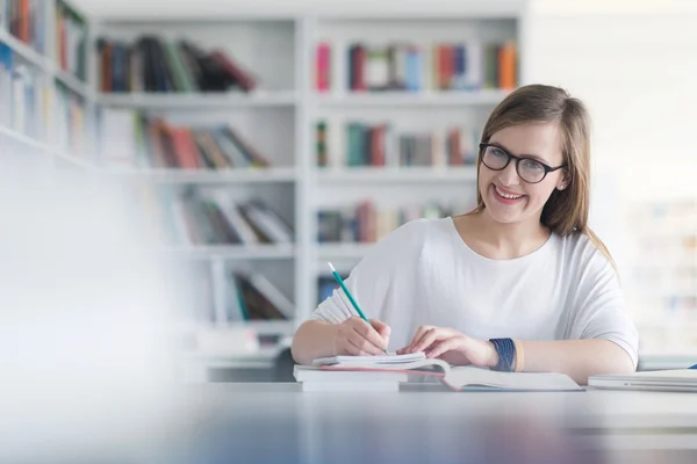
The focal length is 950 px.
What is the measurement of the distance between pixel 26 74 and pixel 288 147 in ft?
4.90

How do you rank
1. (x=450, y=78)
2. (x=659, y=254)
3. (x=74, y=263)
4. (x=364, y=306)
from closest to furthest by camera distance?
(x=74, y=263) → (x=364, y=306) → (x=450, y=78) → (x=659, y=254)

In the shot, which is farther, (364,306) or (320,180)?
(320,180)

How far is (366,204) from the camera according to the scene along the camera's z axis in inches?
191

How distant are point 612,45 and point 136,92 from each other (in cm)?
361

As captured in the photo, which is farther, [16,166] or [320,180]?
[320,180]

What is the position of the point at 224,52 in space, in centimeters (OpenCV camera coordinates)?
(-66, -95, 502)

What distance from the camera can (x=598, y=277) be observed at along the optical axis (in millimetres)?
1672

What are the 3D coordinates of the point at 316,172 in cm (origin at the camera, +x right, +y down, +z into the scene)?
(-16, -31, 486)

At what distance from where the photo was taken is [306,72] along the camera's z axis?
485 cm

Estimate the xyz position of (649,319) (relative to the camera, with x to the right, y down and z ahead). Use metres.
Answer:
(2.78, 0.81, 8.75)

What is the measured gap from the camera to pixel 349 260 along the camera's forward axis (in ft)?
16.3

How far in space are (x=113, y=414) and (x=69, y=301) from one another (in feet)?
0.37

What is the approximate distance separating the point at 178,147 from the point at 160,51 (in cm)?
51

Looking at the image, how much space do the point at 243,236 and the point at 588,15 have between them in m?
3.22

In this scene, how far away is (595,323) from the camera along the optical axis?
5.26 ft

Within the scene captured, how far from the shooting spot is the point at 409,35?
5035mm

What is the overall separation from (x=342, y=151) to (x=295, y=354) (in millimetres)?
3455

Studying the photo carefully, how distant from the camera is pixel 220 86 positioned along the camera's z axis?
192 inches

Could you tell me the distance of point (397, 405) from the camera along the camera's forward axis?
1.02 meters

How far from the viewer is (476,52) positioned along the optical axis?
4.82 m

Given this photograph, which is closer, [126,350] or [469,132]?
[126,350]

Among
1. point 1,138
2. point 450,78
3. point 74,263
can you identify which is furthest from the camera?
point 450,78
